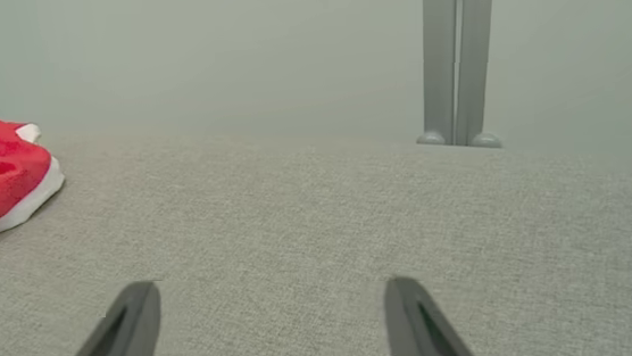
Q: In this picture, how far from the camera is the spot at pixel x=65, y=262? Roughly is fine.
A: around 33 cm
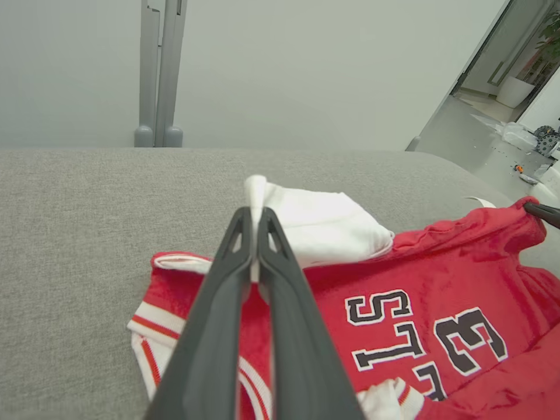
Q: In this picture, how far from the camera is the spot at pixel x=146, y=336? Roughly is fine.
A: around 16 cm
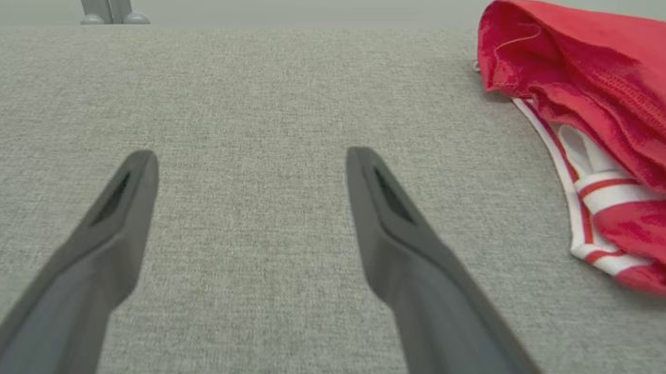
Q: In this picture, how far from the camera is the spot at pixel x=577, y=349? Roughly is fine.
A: around 18 cm
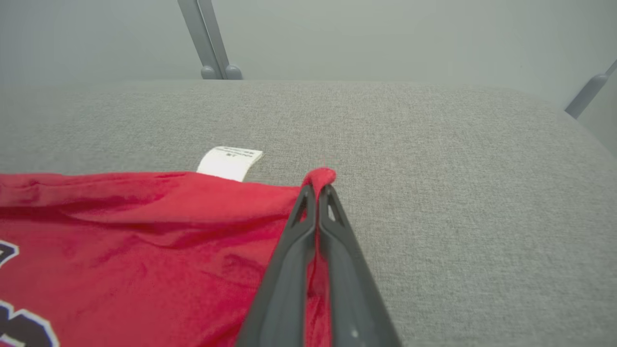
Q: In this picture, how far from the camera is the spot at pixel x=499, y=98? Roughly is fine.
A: around 28 cm
